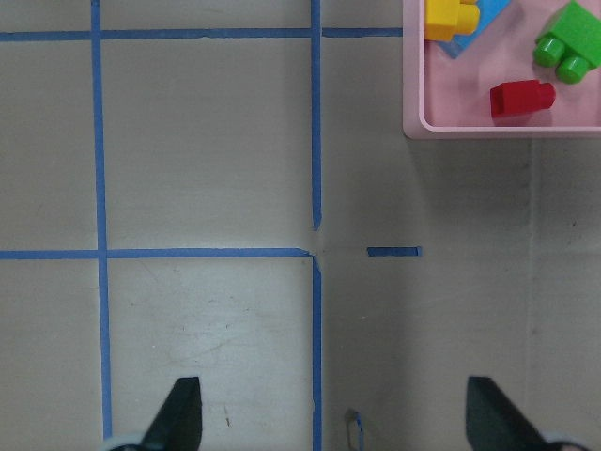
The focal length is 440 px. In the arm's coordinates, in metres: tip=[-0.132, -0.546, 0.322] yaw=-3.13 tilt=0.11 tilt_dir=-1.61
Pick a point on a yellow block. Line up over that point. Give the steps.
Yellow block: pixel (449, 18)
Spot straight below the gripper: (315, 277)
Gap right in the picture ≈ 0.128 m
Gap up in the picture ≈ 0.250 m
Picture right, in the arm's axes = (cos(yaw), sin(yaw)) = (cos(-3.13), sin(-3.13)) = (-1.000, -0.012)
Picture up, in the arm's axes = (-sin(yaw), cos(yaw)) = (0.012, -1.000)
Move = gap right · picture right + gap up · picture up = 0.128 · (-1.000, -0.012) + 0.250 · (0.012, -1.000) = (-0.125, -0.252) m
New position = tip + move = (-0.132, -0.546) + (-0.125, -0.252) = (-0.257, -0.798) m
Length of the move = √((-0.125)² + (-0.252)²) = 0.281 m
Lined up already (within 0.02 m)? 0.281 ≥ 0.02, so no
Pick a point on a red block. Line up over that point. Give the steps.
Red block: pixel (529, 96)
Spot straight below the gripper: (315, 277)
Gap right in the picture ≈ 0.220 m
Gap up in the picture ≈ 0.185 m
Picture right, in the arm's axes = (cos(yaw), sin(yaw)) = (cos(-3.13), sin(-3.13)) = (-1.000, -0.012)
Picture up, in the arm's axes = (-sin(yaw), cos(yaw)) = (0.012, -1.000)
Move = gap right · picture right + gap up · picture up = 0.220 · (-1.000, -0.012) + 0.185 · (0.012, -1.000) = (-0.218, -0.188) m
New position = tip + move = (-0.132, -0.546) + (-0.218, -0.188) = (-0.350, -0.734) m
Length of the move = √((-0.218)² + (-0.188)²) = 0.288 m
Lined up already (within 0.02 m)? 0.288 ≥ 0.02, so no
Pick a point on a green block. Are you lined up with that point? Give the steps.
Green block: pixel (568, 44)
Spot straight below the gripper: (315, 277)
Gap right in the picture ≈ 0.259 m
Gap up in the picture ≈ 0.236 m
Picture right, in the arm's axes = (cos(yaw), sin(yaw)) = (cos(-3.13), sin(-3.13)) = (-1.000, -0.012)
Picture up, in the arm's axes = (-sin(yaw), cos(yaw)) = (0.012, -1.000)
Move = gap right · picture right + gap up · picture up = 0.259 · (-1.000, -0.012) + 0.236 · (0.012, -1.000) = (-0.256, -0.239) m
New position = tip + move = (-0.132, -0.546) + (-0.256, -0.239) = (-0.388, -0.785) m
Length of the move = √((-0.256)² + (-0.239)²) = 0.350 m
Lined up (within 0.02 m)? 0.350 ≥ 0.02, so no
